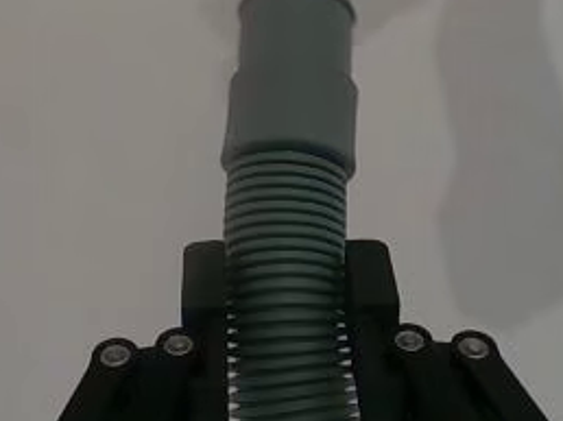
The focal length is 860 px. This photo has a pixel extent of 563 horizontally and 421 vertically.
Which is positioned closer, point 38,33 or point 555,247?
point 555,247

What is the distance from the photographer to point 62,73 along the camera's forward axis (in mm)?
370

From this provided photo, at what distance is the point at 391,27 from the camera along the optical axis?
1.079 feet

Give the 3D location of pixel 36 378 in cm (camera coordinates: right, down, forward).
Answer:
(-9.5, 6.5, 33.3)

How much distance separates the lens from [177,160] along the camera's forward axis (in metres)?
0.344

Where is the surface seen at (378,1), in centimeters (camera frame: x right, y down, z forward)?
(3.8, -8.2, 33.3)

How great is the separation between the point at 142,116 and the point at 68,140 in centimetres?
3.5

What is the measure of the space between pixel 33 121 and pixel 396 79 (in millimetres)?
157

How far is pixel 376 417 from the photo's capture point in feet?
0.495

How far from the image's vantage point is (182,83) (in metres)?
0.352

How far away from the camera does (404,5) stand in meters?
0.329

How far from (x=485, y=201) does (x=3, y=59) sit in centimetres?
22.1

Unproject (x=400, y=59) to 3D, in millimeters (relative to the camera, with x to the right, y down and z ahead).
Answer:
(45, -57, 324)

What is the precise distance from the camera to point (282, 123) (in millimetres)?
168

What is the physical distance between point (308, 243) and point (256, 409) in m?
0.032

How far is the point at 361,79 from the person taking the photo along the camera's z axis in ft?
1.075

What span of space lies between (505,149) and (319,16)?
0.483 feet

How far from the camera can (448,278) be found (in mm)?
300

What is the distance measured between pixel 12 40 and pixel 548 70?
23.2 cm
